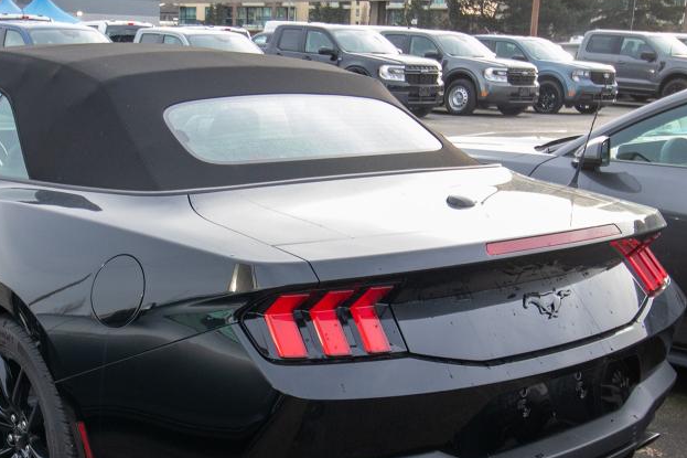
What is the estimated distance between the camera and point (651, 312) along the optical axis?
3.21m

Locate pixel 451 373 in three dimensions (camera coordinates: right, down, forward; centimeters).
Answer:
(26, 36, 249)

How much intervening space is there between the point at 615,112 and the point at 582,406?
24.1m

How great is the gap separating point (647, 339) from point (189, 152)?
1.49 m

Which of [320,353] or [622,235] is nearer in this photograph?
[320,353]

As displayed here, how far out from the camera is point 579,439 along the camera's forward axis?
2.84 m

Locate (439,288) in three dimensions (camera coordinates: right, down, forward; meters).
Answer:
(0.24, 0.15, 2.55)

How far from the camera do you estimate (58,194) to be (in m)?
2.98

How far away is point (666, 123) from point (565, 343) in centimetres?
271

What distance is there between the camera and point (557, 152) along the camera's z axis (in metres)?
5.72

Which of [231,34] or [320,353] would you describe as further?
[231,34]

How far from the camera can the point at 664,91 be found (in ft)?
87.6

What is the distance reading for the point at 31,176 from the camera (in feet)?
10.3

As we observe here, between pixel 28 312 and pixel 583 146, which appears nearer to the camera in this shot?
pixel 28 312

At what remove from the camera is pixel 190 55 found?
3754mm

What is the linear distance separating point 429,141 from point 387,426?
5.46 ft

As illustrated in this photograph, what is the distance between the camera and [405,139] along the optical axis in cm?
376

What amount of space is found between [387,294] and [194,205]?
2.16ft

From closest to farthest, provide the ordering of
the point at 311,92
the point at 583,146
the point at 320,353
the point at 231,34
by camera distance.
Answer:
1. the point at 320,353
2. the point at 311,92
3. the point at 583,146
4. the point at 231,34

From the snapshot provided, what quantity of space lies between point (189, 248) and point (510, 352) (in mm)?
874

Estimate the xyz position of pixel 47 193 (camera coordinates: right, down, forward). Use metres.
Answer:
(-0.91, -0.11, 3.01)

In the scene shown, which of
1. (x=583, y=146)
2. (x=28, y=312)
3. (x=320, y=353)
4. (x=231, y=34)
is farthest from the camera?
(x=231, y=34)

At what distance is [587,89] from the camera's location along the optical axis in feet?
80.8
